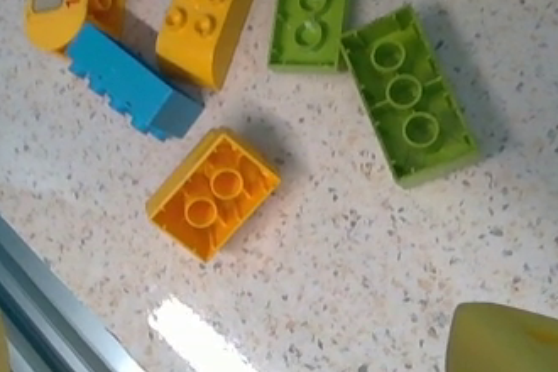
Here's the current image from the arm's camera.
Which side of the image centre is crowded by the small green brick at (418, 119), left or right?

right

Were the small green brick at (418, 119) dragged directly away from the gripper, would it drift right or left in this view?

right

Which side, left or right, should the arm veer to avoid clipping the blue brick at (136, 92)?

right

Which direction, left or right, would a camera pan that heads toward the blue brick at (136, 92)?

left

